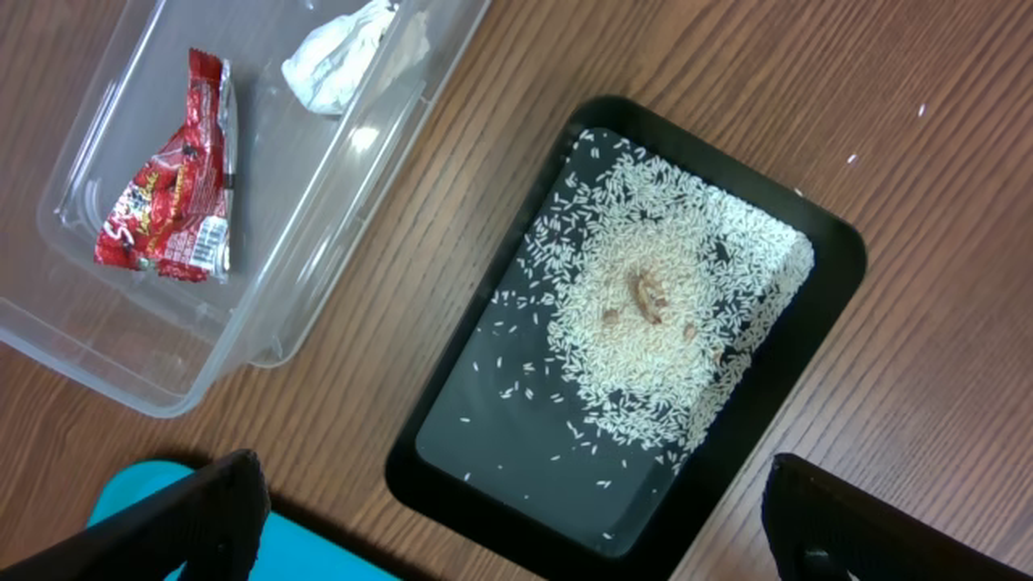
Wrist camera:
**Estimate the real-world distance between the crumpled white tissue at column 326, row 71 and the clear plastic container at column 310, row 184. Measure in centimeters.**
Roughly 9.0 centimetres

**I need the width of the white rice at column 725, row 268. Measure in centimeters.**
Roughly 16.3 centimetres

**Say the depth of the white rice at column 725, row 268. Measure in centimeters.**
Roughly 32.9 centimetres

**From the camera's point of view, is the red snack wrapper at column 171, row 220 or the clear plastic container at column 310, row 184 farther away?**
The red snack wrapper

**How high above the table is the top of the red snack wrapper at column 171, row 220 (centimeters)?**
Roughly 5.0 centimetres

